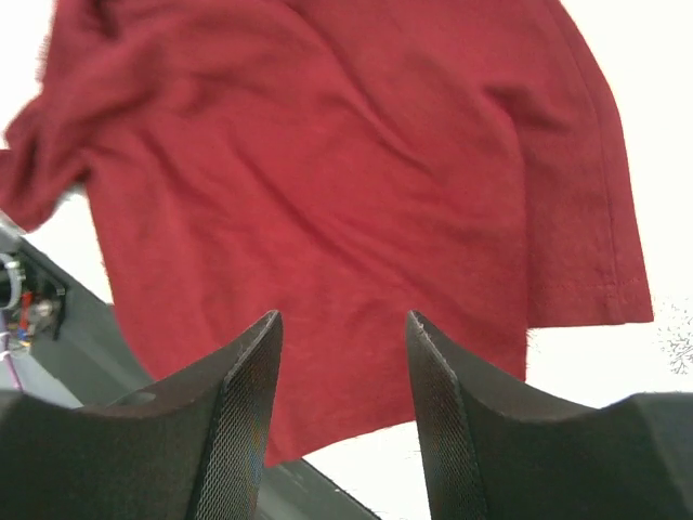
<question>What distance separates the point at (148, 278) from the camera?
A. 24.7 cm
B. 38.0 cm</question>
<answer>B</answer>
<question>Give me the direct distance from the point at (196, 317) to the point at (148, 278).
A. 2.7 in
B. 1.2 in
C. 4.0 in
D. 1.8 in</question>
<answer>A</answer>
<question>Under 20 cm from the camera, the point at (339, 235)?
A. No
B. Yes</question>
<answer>A</answer>
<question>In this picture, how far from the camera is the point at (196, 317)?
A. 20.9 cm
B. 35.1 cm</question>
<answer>B</answer>
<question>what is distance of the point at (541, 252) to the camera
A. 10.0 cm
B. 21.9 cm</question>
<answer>B</answer>
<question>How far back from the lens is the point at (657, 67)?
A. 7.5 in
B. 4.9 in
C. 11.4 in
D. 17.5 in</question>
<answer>A</answer>
